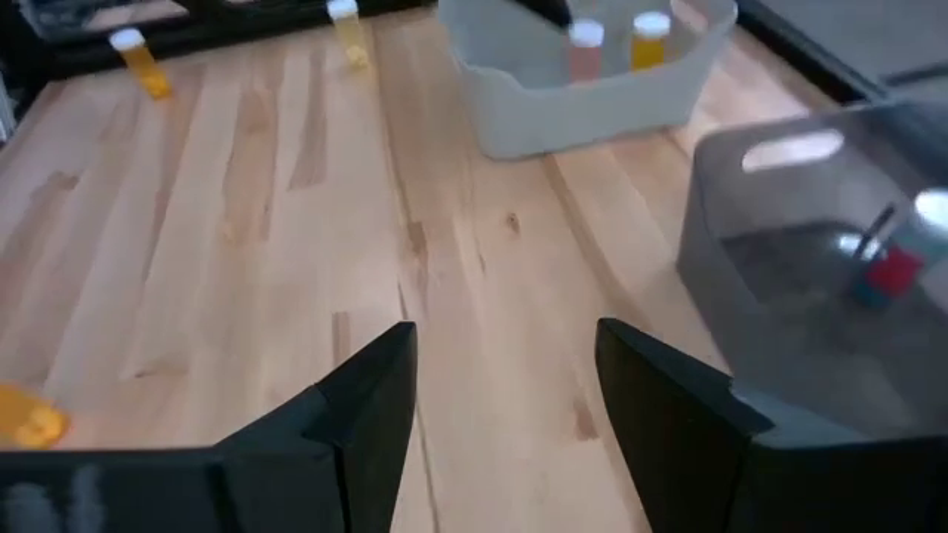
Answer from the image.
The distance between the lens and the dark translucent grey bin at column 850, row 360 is 24 centimetres.
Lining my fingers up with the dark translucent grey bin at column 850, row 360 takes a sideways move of 18 centimetres to the right.
